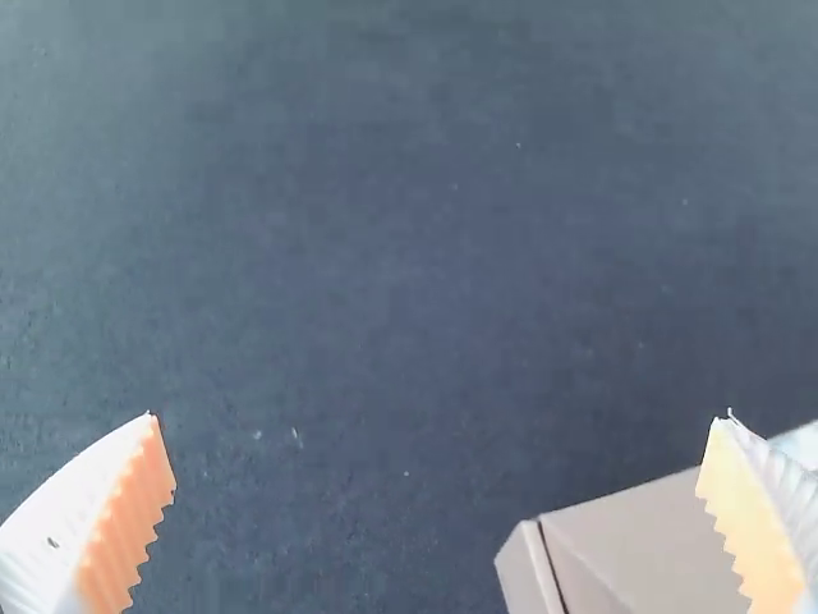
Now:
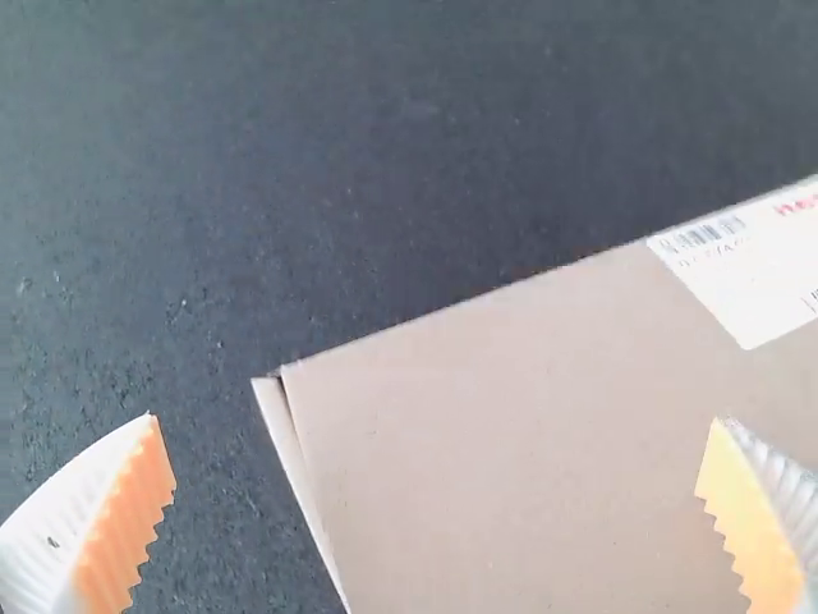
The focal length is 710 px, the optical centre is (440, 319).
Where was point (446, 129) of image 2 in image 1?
[599, 373]
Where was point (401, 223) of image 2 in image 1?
[566, 435]
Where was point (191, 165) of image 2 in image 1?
[413, 370]
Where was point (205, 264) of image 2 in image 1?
[423, 445]
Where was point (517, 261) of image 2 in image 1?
[640, 468]
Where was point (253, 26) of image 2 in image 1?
[459, 268]
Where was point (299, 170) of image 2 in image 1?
[496, 389]
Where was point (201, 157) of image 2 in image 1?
[421, 366]
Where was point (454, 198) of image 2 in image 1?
[602, 422]
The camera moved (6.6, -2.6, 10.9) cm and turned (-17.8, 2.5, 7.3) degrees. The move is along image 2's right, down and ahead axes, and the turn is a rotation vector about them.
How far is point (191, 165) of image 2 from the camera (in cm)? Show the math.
In image 1: (413, 370)
Lens distortion: too large to triangulate
Estimated depth ≈ 26.4 cm
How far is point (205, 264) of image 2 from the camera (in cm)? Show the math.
In image 1: (423, 445)
Lens distortion: too large to triangulate
Estimated depth ≈ 25.3 cm
